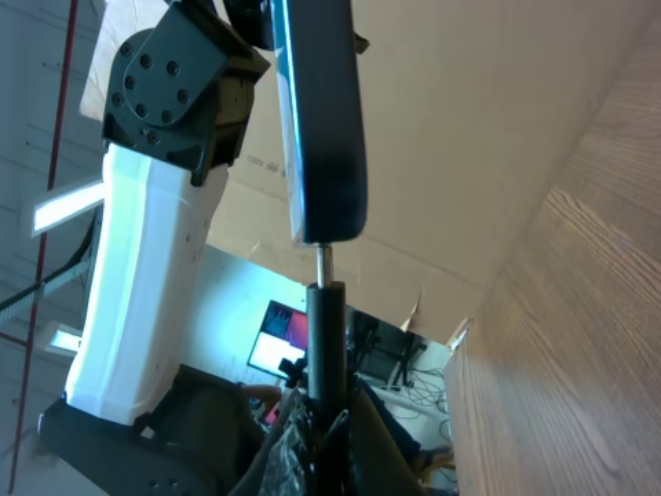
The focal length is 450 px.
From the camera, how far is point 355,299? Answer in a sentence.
Measured from the camera, point 355,299 is 0.937 m away.
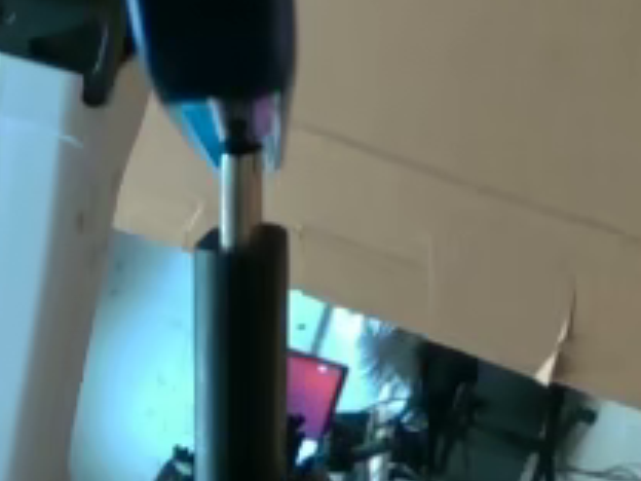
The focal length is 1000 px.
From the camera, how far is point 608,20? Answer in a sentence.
Measured from the camera, point 608,20 is 0.781 m away.
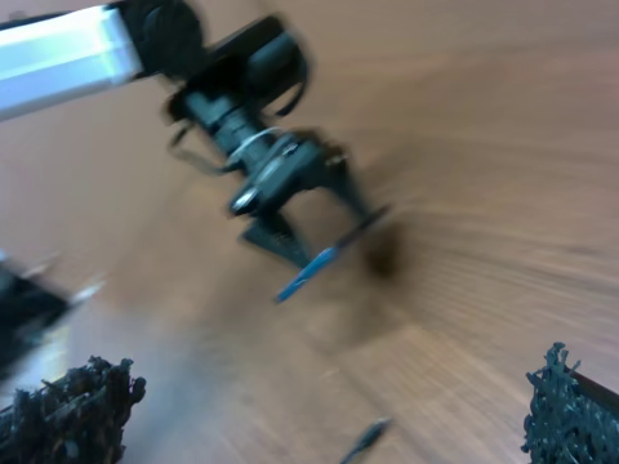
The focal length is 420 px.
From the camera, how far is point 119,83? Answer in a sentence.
Measured from the camera, point 119,83 is 0.332 m away.
